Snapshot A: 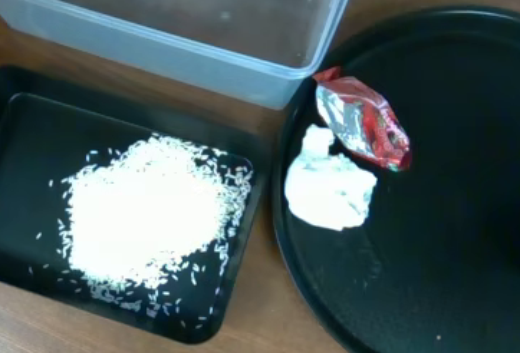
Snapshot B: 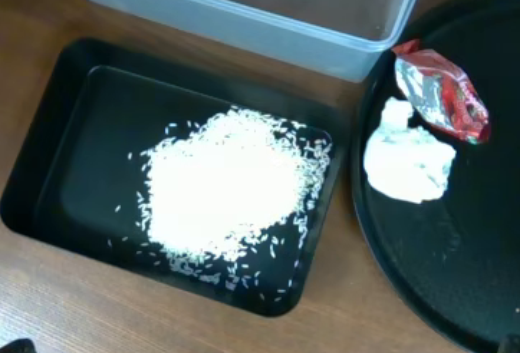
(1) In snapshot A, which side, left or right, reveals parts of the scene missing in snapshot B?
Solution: right
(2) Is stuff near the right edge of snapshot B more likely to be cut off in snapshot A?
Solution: no
